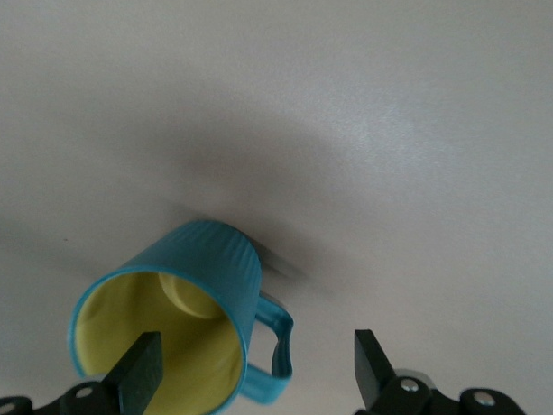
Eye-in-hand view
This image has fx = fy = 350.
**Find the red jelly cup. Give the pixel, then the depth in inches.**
I can't find the red jelly cup in this picture.

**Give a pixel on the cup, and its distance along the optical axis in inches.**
(x=207, y=264), 6.7 in

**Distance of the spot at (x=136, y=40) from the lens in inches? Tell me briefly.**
Looks like 8.5 in.

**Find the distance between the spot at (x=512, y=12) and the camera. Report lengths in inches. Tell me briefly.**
Maybe 7.8 in.

